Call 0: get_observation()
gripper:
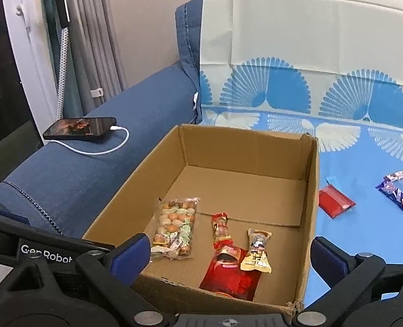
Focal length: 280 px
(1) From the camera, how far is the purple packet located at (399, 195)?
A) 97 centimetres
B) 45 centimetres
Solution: B
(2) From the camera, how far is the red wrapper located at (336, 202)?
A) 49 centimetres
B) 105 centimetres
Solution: A
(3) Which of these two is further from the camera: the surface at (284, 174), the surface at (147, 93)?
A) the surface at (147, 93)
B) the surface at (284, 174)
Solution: A
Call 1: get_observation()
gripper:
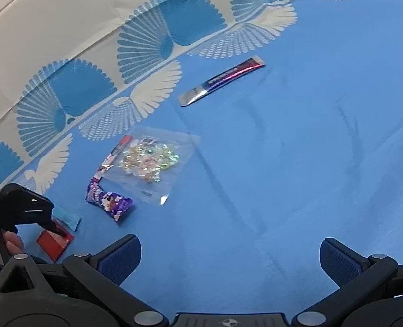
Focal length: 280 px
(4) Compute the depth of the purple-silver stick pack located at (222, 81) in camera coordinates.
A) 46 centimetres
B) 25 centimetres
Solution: A
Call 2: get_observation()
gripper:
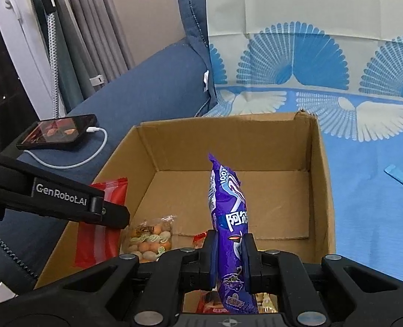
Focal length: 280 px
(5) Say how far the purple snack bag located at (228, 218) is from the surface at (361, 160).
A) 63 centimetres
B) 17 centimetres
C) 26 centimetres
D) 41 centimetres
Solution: D
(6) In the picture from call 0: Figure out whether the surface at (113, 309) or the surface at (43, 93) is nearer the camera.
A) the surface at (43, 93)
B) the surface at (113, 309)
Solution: B
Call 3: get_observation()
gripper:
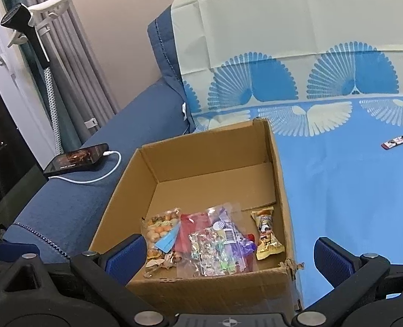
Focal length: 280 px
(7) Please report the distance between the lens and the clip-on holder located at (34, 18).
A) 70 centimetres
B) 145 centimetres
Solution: A
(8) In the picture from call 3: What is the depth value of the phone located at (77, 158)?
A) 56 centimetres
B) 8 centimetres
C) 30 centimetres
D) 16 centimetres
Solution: A
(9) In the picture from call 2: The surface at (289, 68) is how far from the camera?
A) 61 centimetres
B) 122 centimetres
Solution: A
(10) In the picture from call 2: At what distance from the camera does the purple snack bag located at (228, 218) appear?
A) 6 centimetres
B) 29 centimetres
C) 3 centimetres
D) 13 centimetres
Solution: D
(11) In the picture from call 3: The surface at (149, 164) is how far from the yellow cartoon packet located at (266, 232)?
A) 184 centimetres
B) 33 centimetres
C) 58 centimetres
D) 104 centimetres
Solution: B
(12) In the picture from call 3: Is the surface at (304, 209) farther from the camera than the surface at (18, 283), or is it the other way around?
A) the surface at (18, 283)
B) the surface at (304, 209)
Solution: B
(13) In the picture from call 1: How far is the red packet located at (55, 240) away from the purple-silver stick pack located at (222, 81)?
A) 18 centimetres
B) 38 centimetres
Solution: B
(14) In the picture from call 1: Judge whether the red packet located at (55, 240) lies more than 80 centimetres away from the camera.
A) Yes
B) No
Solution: B
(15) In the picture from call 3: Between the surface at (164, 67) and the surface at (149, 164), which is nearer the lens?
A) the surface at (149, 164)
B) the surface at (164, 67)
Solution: A
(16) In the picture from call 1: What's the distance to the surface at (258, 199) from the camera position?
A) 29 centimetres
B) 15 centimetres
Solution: A
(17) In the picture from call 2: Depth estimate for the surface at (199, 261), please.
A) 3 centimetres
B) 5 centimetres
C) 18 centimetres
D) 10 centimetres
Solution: D
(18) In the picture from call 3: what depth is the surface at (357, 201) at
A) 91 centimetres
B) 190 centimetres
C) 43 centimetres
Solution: C
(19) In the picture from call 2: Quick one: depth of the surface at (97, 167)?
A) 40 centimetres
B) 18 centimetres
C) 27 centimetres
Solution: A
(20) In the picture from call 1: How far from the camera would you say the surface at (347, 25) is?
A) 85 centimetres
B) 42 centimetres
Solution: B
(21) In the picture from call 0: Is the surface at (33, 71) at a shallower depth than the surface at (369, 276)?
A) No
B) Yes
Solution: A
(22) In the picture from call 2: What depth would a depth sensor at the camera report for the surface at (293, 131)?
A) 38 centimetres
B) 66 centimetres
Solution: A
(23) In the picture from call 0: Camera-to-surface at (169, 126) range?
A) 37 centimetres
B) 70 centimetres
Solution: B
